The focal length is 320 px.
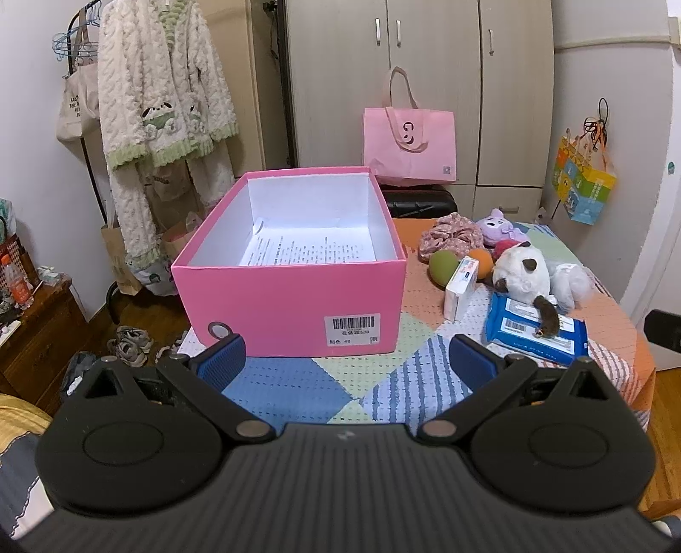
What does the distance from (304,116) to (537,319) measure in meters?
1.03

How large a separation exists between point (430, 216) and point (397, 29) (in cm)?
68.8

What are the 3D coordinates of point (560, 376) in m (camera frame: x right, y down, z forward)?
(0.067, 0.035, 0.077)

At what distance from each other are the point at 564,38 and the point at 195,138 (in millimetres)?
1488

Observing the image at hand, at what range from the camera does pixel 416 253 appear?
47.9 centimetres

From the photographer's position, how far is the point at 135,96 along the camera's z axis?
0.66 m

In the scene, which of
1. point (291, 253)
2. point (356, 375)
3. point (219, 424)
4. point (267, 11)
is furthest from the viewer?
point (267, 11)

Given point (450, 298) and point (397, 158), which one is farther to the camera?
point (397, 158)

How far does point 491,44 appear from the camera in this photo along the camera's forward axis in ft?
2.92

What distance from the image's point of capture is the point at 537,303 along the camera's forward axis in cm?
31.8

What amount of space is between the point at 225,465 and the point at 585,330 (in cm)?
39.2

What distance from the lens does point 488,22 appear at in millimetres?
839

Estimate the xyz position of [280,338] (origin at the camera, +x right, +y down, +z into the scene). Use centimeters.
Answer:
(-6.0, 7.3, 29.4)

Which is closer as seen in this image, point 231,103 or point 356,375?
point 356,375

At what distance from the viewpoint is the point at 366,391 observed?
271 mm

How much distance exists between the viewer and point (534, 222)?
1213mm

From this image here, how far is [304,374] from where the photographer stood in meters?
0.29

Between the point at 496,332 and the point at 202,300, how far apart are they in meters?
0.29

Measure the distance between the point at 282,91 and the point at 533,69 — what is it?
40.93 inches

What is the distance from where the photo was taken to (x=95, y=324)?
3.868ft

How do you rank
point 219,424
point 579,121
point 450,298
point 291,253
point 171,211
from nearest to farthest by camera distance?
1. point 219,424
2. point 450,298
3. point 291,253
4. point 579,121
5. point 171,211

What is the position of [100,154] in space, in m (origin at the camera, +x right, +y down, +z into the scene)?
(-1.135, -0.506, 1.093)

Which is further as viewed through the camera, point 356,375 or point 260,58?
point 260,58
